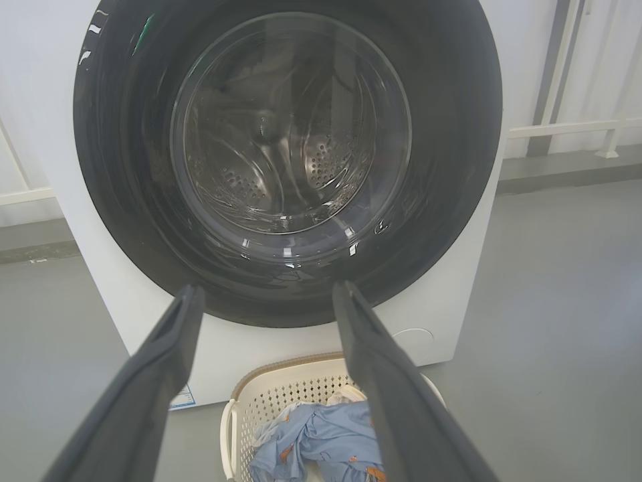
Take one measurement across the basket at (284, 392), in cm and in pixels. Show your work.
Physical span ≈ 21.7 cm
Edge pixels: (220, 454), (327, 353)
Span in the image = √((327 − 220)² + (454 − 353)²) = 147 px
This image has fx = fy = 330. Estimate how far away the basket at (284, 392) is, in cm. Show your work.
Depth = focal length × physical span / span in the image = 330 × 21.7 / 147 = 48.7 cm
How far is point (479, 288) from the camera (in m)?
0.827
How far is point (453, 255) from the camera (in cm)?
50.2
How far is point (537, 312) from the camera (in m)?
0.739
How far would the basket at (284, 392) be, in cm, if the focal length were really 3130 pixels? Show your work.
Depth = focal length × physical span / span in the image = 3130 × 21.7 / 147 = 462.0 cm
